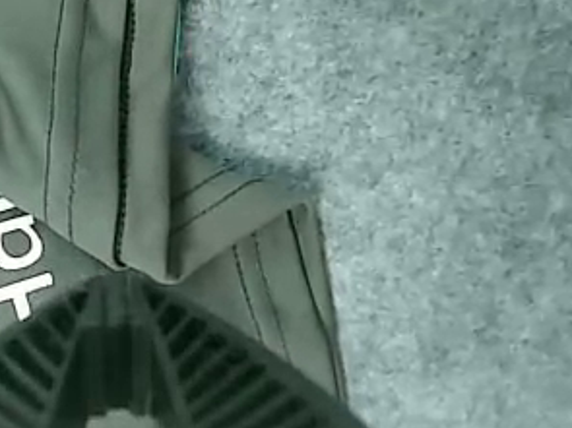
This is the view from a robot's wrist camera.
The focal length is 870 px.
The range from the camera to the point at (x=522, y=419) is 26.9 cm.
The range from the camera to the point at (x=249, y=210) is 23.4 cm.
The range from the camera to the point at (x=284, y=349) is 25.2 cm.
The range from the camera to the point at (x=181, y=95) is 24.1 cm.
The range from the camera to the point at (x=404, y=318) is 26.0 cm.
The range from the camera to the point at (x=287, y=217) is 24.6 cm.
